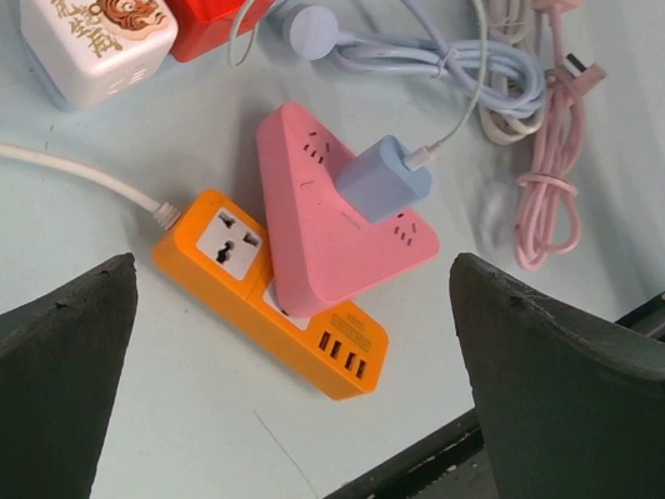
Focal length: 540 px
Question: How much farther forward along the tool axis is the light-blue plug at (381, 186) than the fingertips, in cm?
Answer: 13.3 cm.

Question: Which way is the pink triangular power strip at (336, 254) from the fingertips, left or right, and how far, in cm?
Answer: Right: 2.4 cm.

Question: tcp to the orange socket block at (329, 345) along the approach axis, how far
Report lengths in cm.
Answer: 6.1 cm.

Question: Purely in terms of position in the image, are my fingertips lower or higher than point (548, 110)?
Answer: Lower.

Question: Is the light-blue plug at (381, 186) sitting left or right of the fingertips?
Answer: Right.

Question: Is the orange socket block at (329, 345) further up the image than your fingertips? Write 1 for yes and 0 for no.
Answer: 0.

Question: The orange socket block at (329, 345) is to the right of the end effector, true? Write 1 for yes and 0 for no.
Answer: 1

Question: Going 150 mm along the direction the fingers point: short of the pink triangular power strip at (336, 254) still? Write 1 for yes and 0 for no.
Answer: 0

